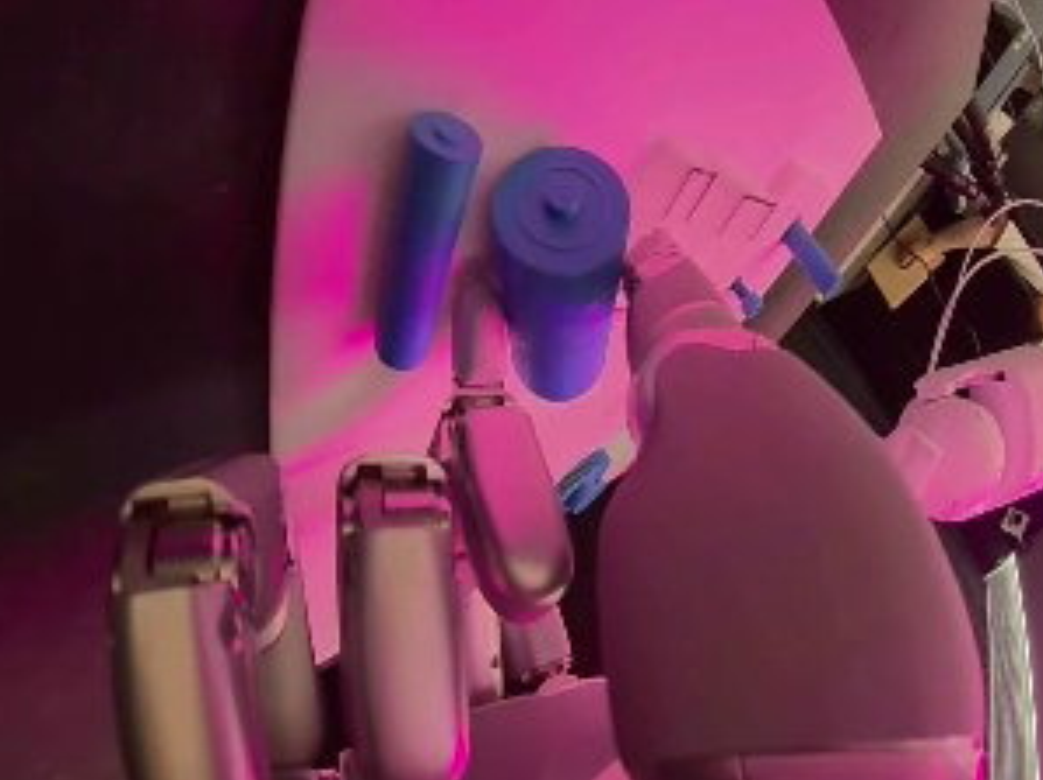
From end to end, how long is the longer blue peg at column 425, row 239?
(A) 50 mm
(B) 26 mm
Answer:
A
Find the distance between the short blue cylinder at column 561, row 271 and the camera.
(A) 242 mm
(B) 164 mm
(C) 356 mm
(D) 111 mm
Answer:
D
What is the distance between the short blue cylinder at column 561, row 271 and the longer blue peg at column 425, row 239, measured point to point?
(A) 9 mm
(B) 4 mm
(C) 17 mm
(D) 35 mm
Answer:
D
